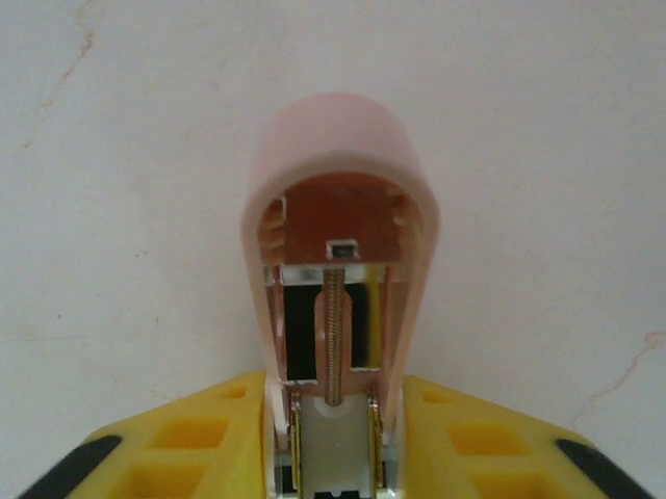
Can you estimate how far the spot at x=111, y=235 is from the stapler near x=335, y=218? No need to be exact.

About 3 inches

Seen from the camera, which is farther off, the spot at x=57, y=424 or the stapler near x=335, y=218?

The spot at x=57, y=424

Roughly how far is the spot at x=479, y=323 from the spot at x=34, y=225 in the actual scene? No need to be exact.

About 5 inches

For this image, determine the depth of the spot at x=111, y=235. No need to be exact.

About 4 inches

